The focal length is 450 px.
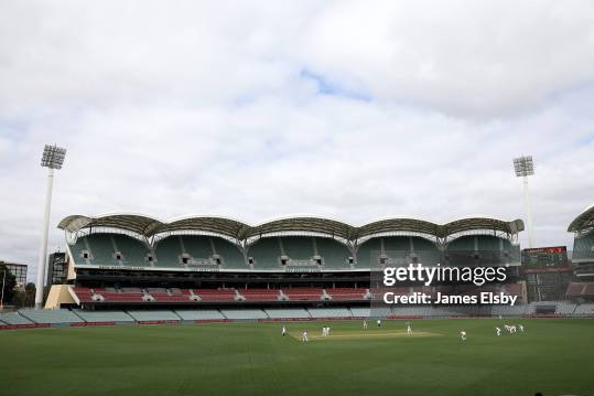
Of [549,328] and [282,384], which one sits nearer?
[282,384]

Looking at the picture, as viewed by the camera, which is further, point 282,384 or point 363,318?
point 363,318

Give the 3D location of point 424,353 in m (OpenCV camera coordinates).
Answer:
(9.24, 11.23, 31.90)

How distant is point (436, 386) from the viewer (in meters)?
20.8

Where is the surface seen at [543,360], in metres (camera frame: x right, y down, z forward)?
(15.67, 10.29, 27.81)

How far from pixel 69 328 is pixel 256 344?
115 ft

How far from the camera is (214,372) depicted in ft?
83.3

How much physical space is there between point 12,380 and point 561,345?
37.4m

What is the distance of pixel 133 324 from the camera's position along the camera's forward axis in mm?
65846

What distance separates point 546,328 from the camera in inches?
2030

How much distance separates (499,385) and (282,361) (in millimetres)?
13852

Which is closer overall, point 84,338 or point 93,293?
point 84,338

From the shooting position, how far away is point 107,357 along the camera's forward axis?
31.4 m

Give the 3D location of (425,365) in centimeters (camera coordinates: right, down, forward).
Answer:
(780, 1014, 2669)

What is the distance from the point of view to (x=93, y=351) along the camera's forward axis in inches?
1379

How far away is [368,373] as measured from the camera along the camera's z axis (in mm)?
24439

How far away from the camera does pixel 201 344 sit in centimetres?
3893

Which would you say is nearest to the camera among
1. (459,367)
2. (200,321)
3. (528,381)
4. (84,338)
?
(528,381)

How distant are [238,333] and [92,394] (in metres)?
30.3

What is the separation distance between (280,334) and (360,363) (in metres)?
21.8

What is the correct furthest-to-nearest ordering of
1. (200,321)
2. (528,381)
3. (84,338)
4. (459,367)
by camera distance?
(200,321)
(84,338)
(459,367)
(528,381)

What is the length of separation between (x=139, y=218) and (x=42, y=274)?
1763 centimetres

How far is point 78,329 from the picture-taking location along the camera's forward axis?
58504 mm
